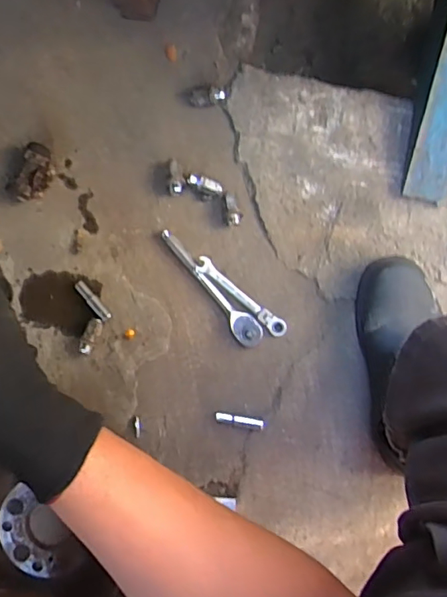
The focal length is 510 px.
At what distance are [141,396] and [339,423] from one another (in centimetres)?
27.4

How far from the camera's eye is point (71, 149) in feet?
2.407

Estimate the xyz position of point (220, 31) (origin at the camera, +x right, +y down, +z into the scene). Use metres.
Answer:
(-0.004, -0.395, 0.758)

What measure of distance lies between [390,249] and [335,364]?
0.586 feet

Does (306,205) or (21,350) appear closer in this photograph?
(21,350)

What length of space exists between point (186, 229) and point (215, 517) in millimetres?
465

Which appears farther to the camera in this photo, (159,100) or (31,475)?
(159,100)

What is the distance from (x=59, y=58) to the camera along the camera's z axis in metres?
0.745

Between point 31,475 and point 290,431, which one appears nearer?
point 31,475

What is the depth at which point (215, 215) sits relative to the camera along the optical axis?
72.0cm

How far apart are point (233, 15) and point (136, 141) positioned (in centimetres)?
24.1

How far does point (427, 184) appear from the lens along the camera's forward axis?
690mm

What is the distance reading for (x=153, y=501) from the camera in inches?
12.03

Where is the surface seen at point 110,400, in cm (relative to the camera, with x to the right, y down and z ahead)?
(-15.6, 14.2, 71.8)

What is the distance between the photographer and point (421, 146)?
0.678 meters

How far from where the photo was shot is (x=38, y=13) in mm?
747

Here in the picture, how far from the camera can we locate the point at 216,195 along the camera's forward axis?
715 mm

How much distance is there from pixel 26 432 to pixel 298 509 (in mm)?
511

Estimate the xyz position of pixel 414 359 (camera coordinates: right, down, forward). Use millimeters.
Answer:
(178, 57, 475)

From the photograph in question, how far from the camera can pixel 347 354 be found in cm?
71.4

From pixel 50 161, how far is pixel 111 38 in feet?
0.644
